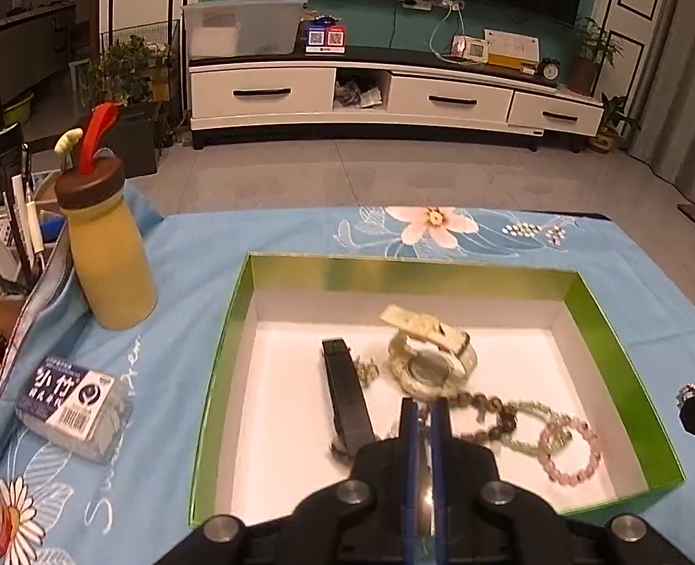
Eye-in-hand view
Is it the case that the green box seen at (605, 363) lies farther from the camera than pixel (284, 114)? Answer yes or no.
No.

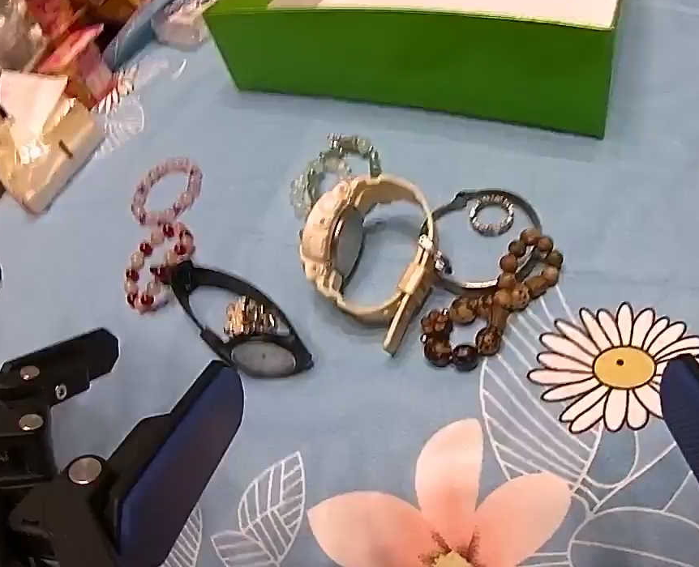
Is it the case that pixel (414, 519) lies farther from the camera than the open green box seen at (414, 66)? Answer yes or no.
No.

